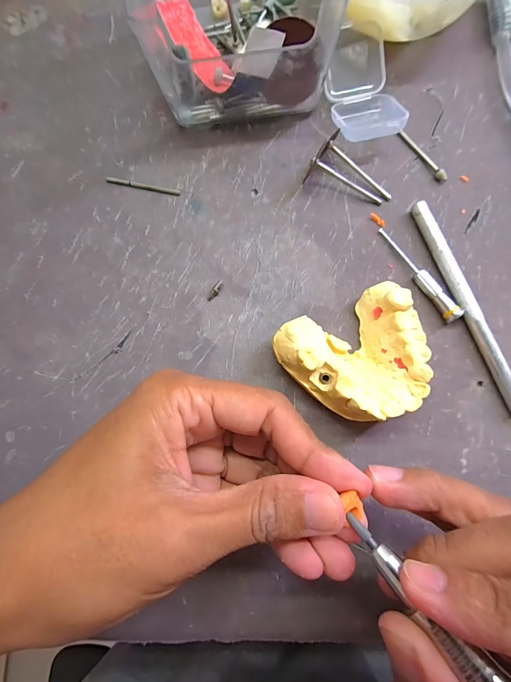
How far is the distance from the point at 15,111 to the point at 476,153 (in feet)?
0.91

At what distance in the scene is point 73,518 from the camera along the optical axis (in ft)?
0.32

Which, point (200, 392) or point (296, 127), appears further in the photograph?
point (296, 127)

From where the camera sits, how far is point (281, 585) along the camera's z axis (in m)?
0.15

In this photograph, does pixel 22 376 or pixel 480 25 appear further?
pixel 480 25

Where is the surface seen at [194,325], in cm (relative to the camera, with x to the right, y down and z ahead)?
(-3.3, -0.8, 17.6)

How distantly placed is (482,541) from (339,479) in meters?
0.04

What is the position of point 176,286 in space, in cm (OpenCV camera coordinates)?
(-4.3, -3.0, 18.0)

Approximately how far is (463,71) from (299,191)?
12.4 cm

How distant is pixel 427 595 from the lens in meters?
0.09

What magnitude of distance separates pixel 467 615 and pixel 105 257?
0.21 m

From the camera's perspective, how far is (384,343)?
0.529 feet

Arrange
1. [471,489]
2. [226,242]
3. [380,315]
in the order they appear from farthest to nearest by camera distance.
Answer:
1. [226,242]
2. [380,315]
3. [471,489]

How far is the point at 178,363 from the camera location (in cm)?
17.3

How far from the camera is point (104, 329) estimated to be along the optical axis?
0.584 ft

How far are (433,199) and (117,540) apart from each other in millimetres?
212

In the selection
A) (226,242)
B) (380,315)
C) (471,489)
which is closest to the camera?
(471,489)

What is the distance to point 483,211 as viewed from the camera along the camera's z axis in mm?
180

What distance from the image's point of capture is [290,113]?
194mm

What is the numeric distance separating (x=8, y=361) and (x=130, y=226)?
0.10 metres

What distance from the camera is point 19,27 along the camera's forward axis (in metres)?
0.21

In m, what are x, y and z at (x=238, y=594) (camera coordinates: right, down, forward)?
(-0.008, 0.119, 0.154)
